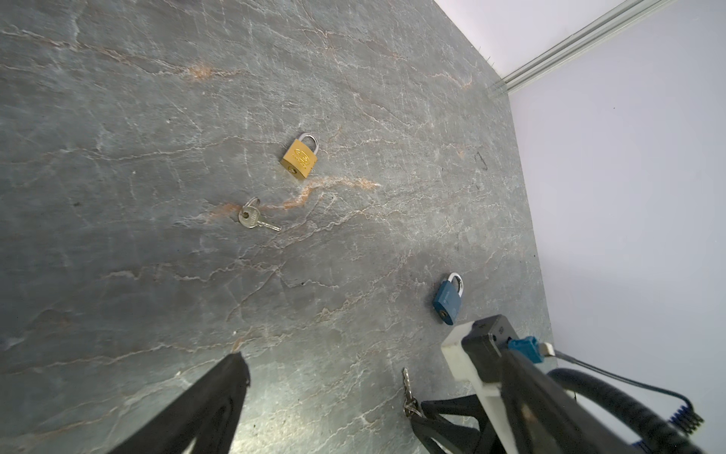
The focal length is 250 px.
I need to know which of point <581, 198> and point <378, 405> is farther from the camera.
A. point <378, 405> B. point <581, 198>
B.
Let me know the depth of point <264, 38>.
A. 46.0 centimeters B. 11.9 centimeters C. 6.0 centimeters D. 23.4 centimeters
D.
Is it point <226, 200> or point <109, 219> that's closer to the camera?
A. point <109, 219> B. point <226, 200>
A.
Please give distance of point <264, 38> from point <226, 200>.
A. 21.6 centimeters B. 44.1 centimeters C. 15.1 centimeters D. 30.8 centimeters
C.
